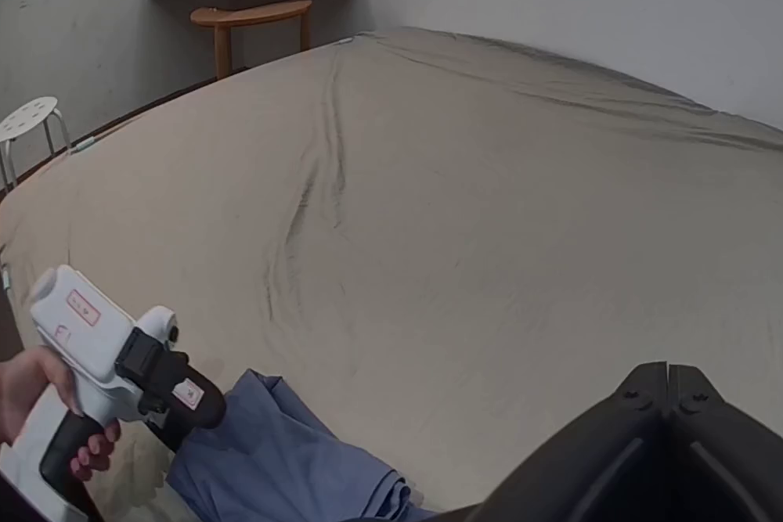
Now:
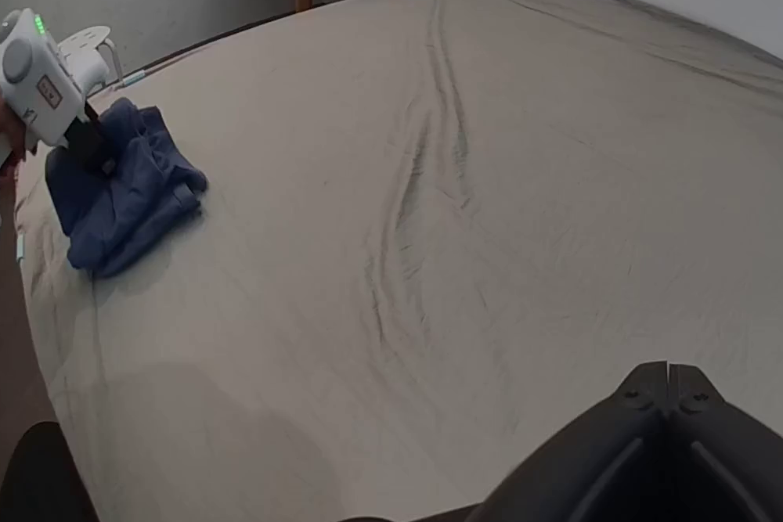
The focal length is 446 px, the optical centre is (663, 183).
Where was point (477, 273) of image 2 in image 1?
[340, 272]
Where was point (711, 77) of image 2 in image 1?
[571, 106]
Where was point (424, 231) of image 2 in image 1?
[306, 245]
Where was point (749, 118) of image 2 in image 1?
[598, 138]
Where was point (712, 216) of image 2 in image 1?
[538, 221]
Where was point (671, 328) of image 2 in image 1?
[482, 304]
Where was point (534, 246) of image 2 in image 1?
[384, 251]
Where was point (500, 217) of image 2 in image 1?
[362, 232]
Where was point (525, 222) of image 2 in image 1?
[380, 235]
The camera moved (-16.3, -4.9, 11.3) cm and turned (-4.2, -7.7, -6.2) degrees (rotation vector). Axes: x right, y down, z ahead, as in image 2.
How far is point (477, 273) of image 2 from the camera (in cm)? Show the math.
Match in image 1: (340, 272)
Lens distortion: too large to triangulate
Depth by eye ~ 38.1 cm
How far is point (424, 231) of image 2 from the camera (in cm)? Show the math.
Match in image 1: (306, 245)
Lens distortion: too large to triangulate
Depth by eye ~ 39.8 cm
